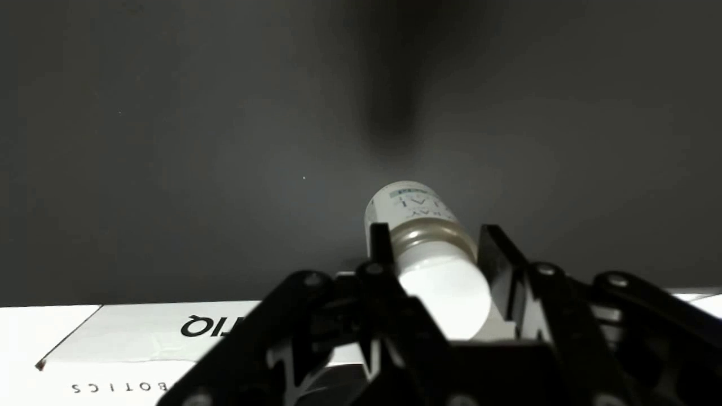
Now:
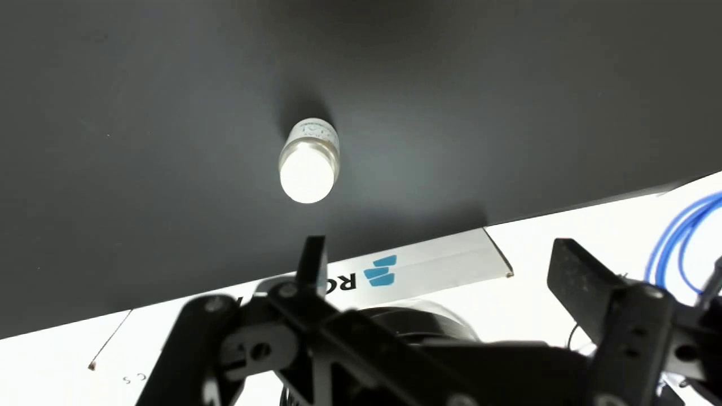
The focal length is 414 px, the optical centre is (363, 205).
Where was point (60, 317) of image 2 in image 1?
[22, 298]
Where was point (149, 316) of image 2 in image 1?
[117, 318]
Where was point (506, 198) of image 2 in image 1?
hidden
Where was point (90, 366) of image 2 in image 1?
[38, 365]
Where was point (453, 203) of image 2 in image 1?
hidden
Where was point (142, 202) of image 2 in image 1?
[140, 193]
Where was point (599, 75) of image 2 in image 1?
[665, 156]
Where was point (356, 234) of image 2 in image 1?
hidden
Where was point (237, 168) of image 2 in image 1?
[251, 177]
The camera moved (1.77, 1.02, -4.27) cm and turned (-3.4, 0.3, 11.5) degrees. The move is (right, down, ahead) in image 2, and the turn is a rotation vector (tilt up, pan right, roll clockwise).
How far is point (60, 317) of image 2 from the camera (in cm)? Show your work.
Same point in image 1: (22, 298)
Lens distortion: small
Corrected for the turn = (22, 298) rotated by (3.4, -0.3, -11.5) degrees = (47, 338)
Disparity in y = 338 − 317 = 21 px
Pixels from centre = 338 − 205 = 133 px
Depth = (focal length × move down − pixels from centre × move ahead) ÷ disparity = (414 × 1.02 − 133 × (-4.27)) ÷ 21 = (422.28 − (-567.91)) ÷ 21 = 990.19 ÷ 21 = 47.2 cm
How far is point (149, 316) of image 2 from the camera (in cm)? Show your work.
Same point in image 1: (117, 318)
Lens distortion: small
Corrected for the turn = (117, 318) rotated by (3.4, -0.3, -11.5) degrees = (143, 338)
Disparity in y = 338 − 316 = 22 px
Pixels from centre = 338 − 205 = 133 px
Depth = (focal length × move down − pixels from centre × move ahead) ÷ disparity = (414 × 1.02 − 133 × (-4.27)) ÷ 22 = (422.28 − (-567.91)) ÷ 22 = 990.19 ÷ 22 = 45.0 cm
